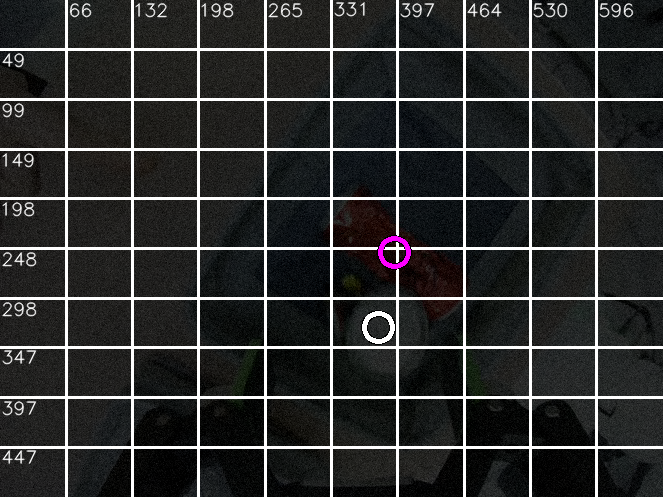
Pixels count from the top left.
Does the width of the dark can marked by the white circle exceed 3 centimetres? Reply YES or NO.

YES

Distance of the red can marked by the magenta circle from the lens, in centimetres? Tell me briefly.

Depth: 30.0 centimetres.

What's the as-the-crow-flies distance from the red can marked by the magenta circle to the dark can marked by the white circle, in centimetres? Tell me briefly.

Approximately 9.7 centimetres.

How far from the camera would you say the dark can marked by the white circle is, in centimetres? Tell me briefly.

21.6 centimetres or so.

